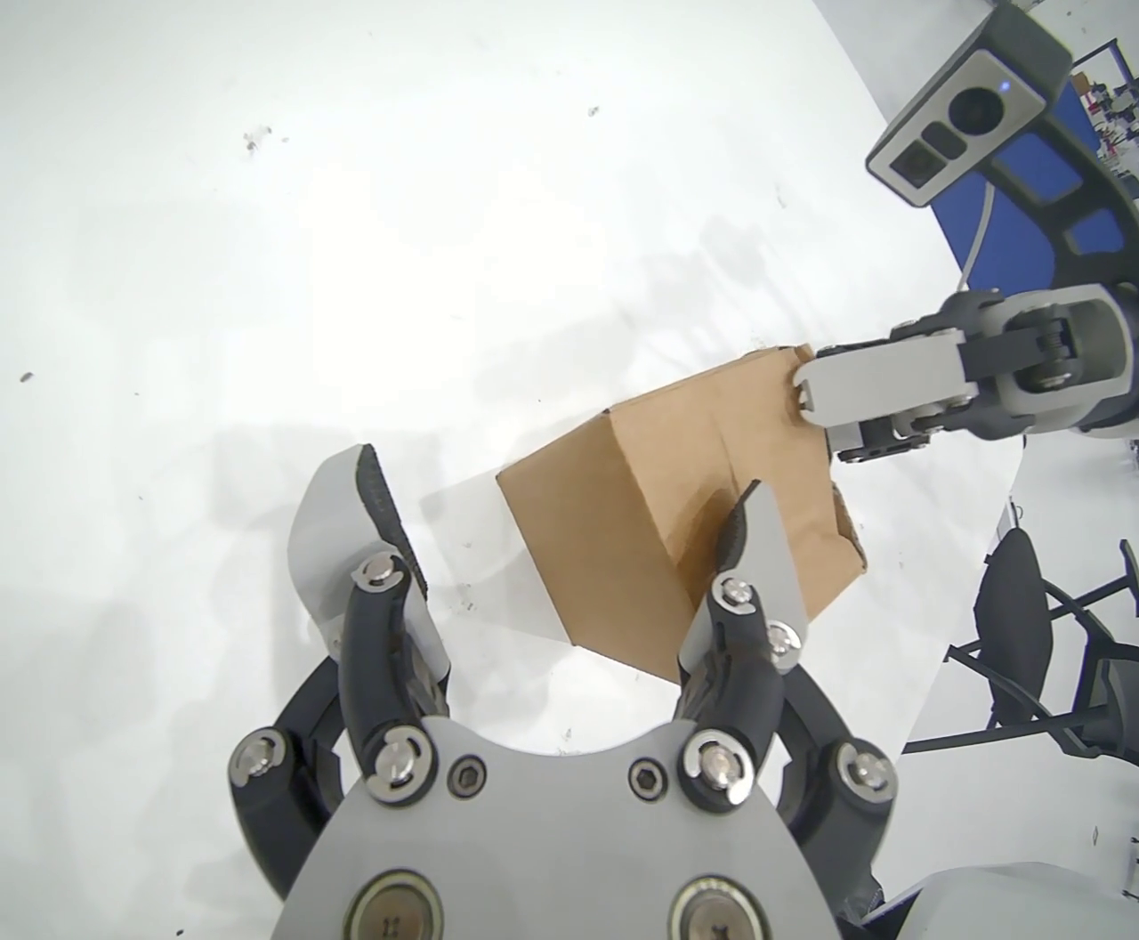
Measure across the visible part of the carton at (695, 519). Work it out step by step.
Actual span ~ 10.9 cm
Opposite edges: (546, 589), (826, 459)
Span in the image = sqrt((826 - 546)**2 + (589 - 459)**2) = 309 px
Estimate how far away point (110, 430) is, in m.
0.119
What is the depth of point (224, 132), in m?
0.144
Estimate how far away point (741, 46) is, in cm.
31.2
